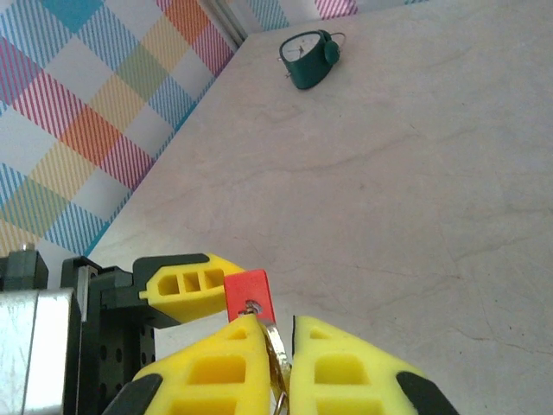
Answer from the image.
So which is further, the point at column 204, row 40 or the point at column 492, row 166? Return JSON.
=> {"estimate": "point at column 204, row 40"}
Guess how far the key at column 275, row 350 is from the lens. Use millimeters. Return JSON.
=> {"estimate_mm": 78}
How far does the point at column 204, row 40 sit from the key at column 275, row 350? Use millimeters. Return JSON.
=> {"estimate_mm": 869}
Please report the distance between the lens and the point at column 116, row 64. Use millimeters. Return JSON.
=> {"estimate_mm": 685}
